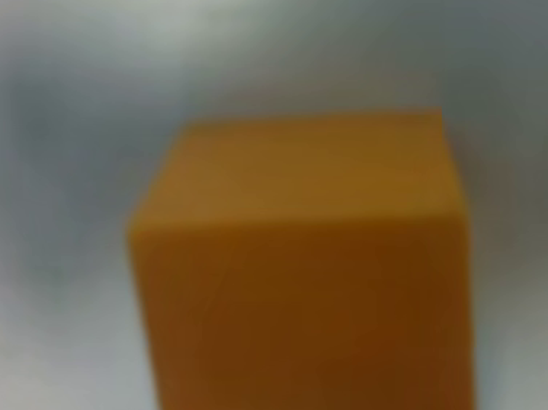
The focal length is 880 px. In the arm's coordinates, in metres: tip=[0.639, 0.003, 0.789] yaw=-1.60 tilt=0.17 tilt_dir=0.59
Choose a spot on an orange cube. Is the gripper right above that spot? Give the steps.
Orange cube: pixel (310, 285)
Where the gripper would land: (324, 351)
Gap right in the image: about -0.001 m
Gap up in the image: about 0.009 m
Image right, in the arm's axes = (cos(yaw), sin(yaw)) = (cos(-1.60), sin(-1.60)) = (-0.029, -1.000)
Image up, in the arm's axes = (-sin(yaw), cos(yaw)) = (1.000, -0.029)
Move = gap right * image right + gap up * image up = -0.001 * (-0.029, -1.000) + 0.009 * (1.000, -0.029) = (0.009, 0.001) m
Target = tip + move = (0.639, 0.003) + (0.009, 0.001) = (0.648, 0.004) m
Length of the move = sqrt(0.009^2 + 0.001^2) = 0.009 m
Lined up (within 0.02 m)? 0.009 < 0.02, so yes
